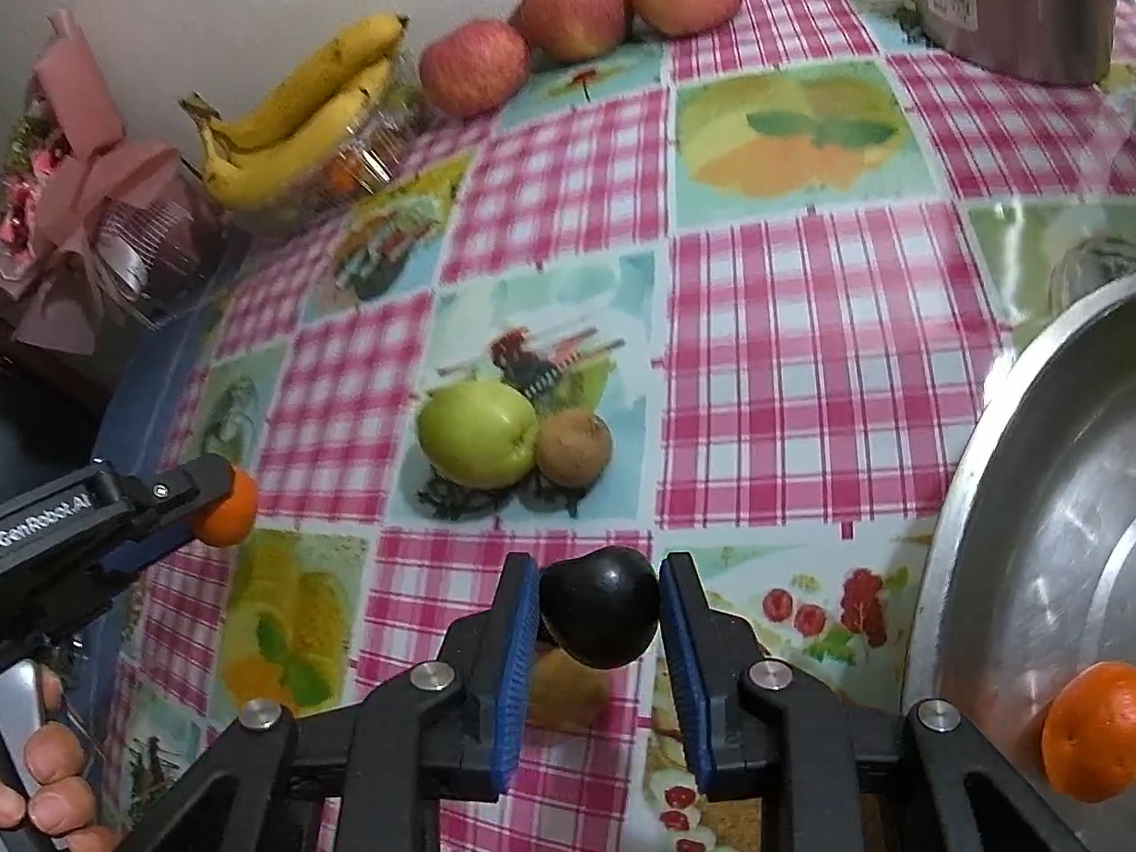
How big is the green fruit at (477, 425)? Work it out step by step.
Real size ≈ 3.8 cm
Edge pixels: (477, 380), (477, 488)
Apparent size = 488 − 380 = 108 px
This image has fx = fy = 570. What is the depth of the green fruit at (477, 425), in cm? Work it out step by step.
Distance from the camera = focal length × real size / apparent size = 570 × 3.8 / 108 = 20.1 cm
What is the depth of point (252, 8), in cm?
32.8
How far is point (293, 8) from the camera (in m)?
0.335
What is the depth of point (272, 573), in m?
0.252
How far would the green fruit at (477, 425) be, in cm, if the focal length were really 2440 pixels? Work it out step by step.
Distance from the camera = focal length × real size / apparent size = 2440 × 3.8 / 108 = 85.9 cm
